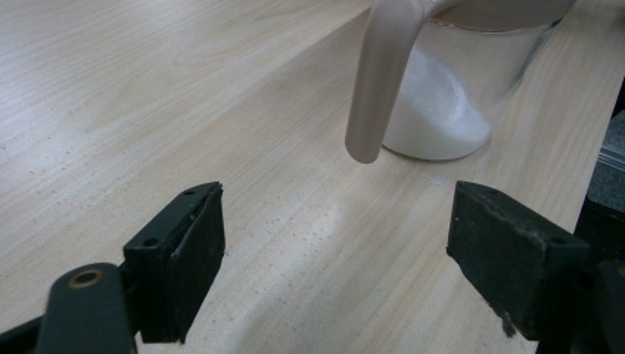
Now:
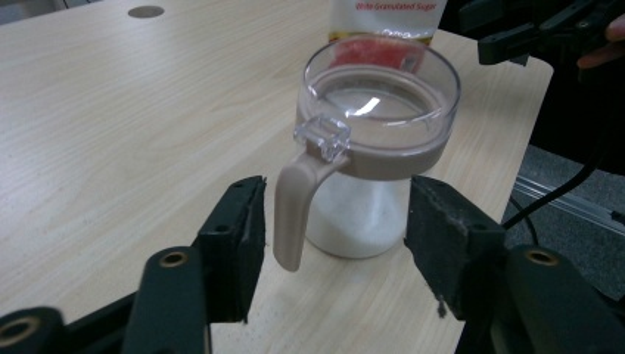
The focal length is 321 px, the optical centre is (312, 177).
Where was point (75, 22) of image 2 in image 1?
out of view
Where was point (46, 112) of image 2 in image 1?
[79, 23]
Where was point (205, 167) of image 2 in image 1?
[253, 72]
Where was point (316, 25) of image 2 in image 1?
out of view
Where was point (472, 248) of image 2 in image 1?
on the gripper
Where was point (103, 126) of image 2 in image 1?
[140, 34]
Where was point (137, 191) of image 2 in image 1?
[181, 94]
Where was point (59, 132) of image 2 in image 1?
[95, 40]
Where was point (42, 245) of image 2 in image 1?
[85, 144]
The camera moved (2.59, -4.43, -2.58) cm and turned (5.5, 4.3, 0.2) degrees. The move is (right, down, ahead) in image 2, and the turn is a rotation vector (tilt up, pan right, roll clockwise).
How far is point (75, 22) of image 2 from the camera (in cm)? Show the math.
In image 1: out of view, so can't triangulate
Depth ≈ 40.8 cm
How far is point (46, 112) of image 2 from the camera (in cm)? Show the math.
In image 1: (79, 23)
Lens distortion: small
Without the rotation = (79, 23) rotated by (-5.5, -4.3, -0.2) degrees = (50, 52)
Parallax in y = 52 - 112 = -60 px
Pixels from centre = 52 - 177 = -125 px
Depth = (focal length * move down - pixels from centre * move ahead) / parallax = (321 * (-4.43) - (-125) * (-2.58)) / (-60) = (-1422.03 - 322.5) / (-60) = -1744.53 / (-60) = 29.1 cm
